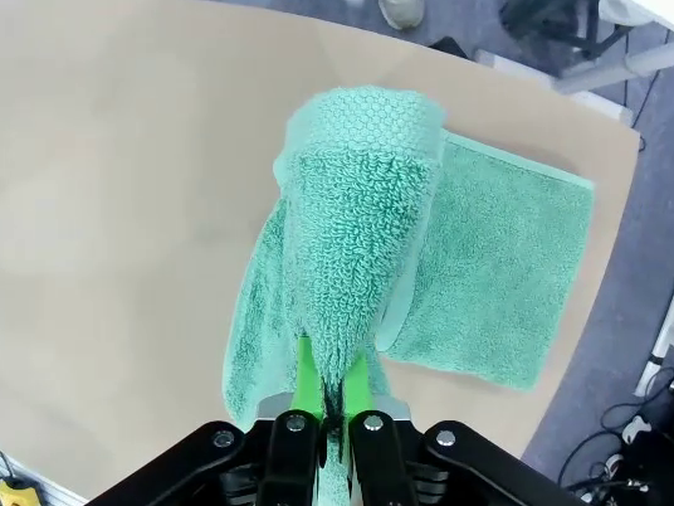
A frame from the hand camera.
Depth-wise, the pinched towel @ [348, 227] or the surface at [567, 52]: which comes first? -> the pinched towel @ [348, 227]
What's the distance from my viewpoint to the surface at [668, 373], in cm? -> 128.4 cm
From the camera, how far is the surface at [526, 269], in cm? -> 34.9 cm
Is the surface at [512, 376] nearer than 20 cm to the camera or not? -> no
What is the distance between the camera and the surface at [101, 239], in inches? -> 15.7 in
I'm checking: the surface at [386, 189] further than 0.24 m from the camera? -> no
